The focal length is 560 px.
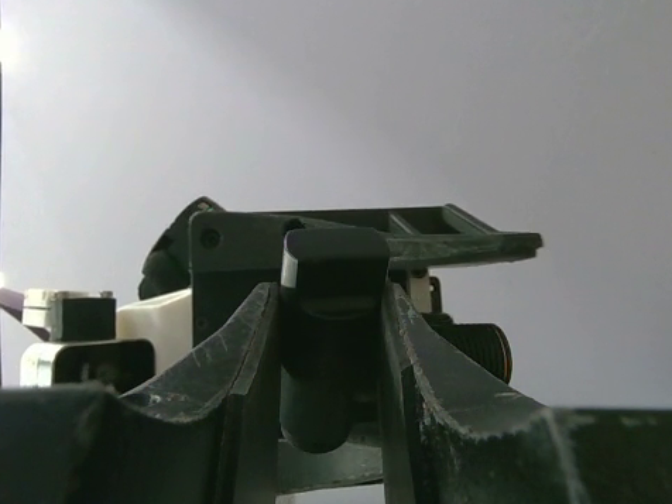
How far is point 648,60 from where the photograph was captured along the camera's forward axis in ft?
1.719

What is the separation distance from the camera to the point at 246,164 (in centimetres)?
66.9

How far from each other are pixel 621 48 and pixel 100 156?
62.8cm

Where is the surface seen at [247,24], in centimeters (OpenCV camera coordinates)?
(-10.3, -26.5, 63.7)

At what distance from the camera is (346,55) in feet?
2.007

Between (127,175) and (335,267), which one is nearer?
(335,267)

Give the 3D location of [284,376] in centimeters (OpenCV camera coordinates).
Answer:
(-1.2, 2.9, 13.2)

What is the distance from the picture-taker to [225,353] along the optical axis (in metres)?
0.096

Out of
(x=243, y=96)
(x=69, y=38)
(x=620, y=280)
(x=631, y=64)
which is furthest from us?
(x=69, y=38)

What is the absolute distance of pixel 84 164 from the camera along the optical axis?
0.740 meters

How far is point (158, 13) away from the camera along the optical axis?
0.667 m

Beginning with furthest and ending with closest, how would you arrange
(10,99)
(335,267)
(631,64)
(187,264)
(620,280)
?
(10,99) → (620,280) → (631,64) → (187,264) → (335,267)

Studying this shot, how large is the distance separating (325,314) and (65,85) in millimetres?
735

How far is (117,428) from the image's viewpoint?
1.58 inches

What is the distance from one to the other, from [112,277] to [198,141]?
0.755 feet

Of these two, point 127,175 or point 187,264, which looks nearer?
point 187,264

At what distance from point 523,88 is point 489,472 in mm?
578

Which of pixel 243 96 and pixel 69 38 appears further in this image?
pixel 69 38

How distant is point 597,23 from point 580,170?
14.4cm

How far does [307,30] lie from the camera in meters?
0.619

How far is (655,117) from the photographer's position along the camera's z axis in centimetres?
53.1

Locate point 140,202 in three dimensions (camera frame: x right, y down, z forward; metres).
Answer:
(-0.256, -0.065, 0.723)
